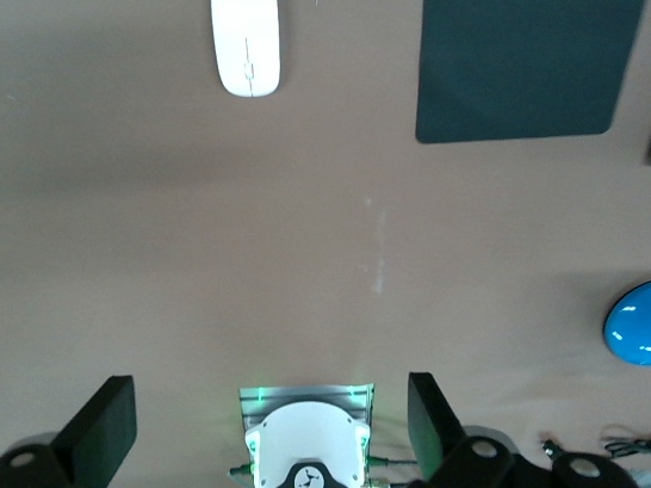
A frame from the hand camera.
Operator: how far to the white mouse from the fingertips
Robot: approx 341mm
